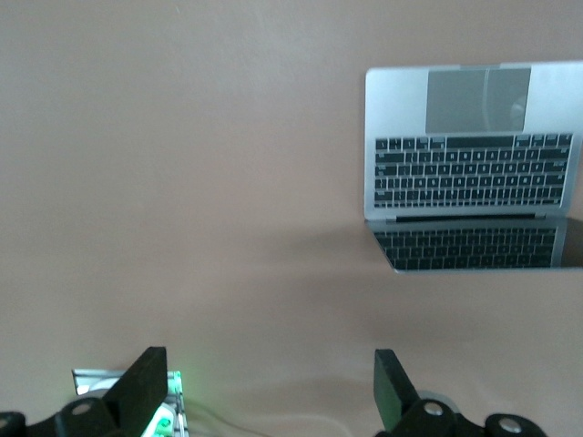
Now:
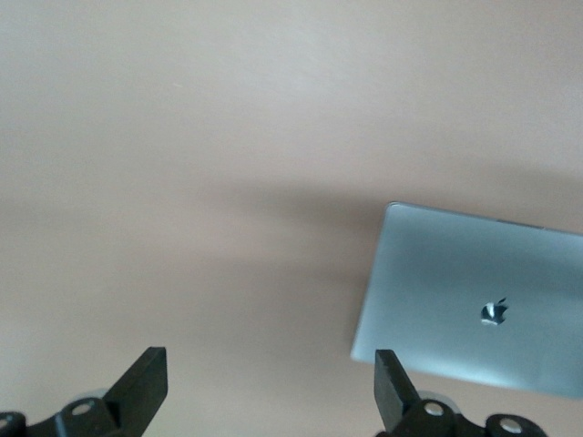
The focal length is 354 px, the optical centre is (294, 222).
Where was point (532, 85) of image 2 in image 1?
out of view
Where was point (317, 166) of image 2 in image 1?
[299, 53]
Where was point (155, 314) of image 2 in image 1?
[188, 218]
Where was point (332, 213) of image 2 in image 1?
[319, 92]
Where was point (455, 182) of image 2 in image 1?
[415, 43]
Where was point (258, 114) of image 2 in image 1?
[243, 19]
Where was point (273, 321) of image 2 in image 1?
[289, 202]
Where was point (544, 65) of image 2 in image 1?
out of view
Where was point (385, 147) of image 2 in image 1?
[352, 25]
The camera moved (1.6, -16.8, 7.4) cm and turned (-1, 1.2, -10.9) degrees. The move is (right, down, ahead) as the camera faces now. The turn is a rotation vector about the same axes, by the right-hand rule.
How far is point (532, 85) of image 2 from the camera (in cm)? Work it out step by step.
Same point in image 1: out of view, so can't triangulate
Estimated depth ~ 36.0 cm
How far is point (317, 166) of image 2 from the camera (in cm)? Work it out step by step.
Same point in image 1: (299, 53)
Lens distortion: small
Corrected for the turn = (299, 53) rotated by (1, -1.2, 10.9) degrees = (324, 49)
Shift in y = 49 - 166 = -117 px
Pixels from centre = 49 - 222 = -173 px
Depth = (focal length * move down - pixels from centre * move ahead) / shift = (354 * (-16.8) - (-173) * 7.4) / (-117) = (-5947.2 - (-1280.2)) / (-117) = -4667 / (-117) = 39.9 cm
